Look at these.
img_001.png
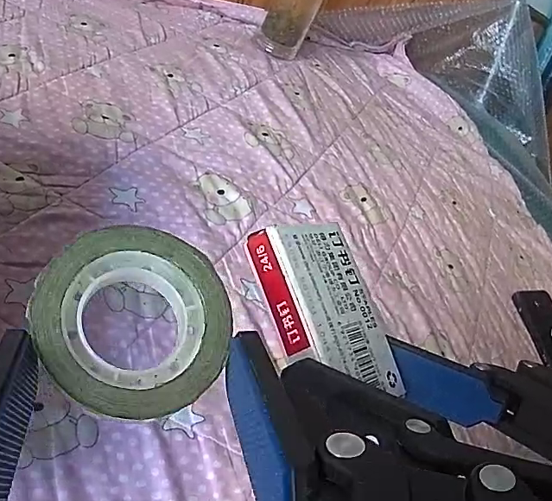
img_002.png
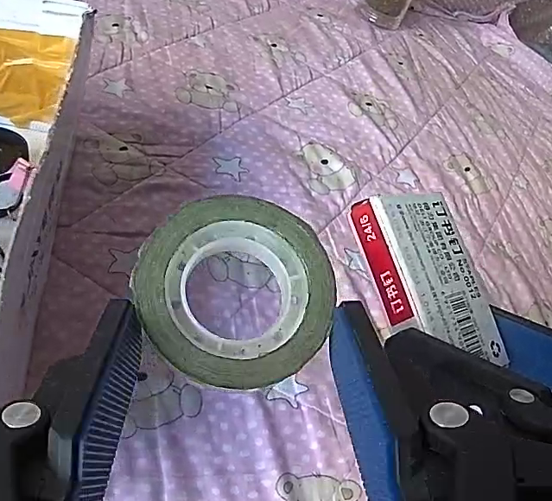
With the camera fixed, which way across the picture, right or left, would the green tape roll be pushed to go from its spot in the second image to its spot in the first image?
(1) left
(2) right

1

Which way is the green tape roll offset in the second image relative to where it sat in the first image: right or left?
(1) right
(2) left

1

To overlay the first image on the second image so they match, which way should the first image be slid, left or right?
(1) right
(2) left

1

